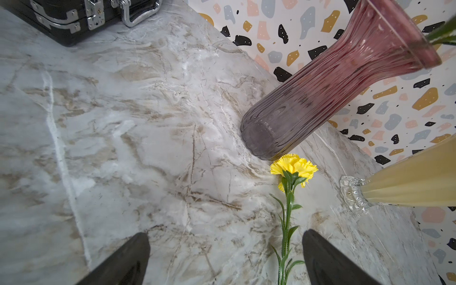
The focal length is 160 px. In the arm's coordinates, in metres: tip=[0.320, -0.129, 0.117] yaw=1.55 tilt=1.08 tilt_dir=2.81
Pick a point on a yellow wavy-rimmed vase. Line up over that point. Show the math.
Yellow wavy-rimmed vase: pixel (407, 182)
Going straight down, the gripper lands at: (176, 242)
Gap right in the image ≈ 0.359 m
Gap up in the image ≈ 0.086 m
Image right, in the arm's axes = (cos(yaw), sin(yaw)) = (cos(1.55), sin(1.55)) = (0.021, 1.000)
Image up, in the arm's axes = (-sin(yaw), cos(yaw)) = (-1.000, 0.021)
Move = gap right × image right + gap up × image up = 0.359 × (0.021, 1.000) + 0.086 × (-1.000, 0.021) = (-0.078, 0.361) m
Target = tip + move = (0.320, -0.129) + (-0.078, 0.361) = (0.242, 0.232) m
Length of the move = √((-0.078)² + 0.361²) = 0.369 m
Lined up to begin with (within 0.02 m)? 0.369 ≥ 0.02, so no
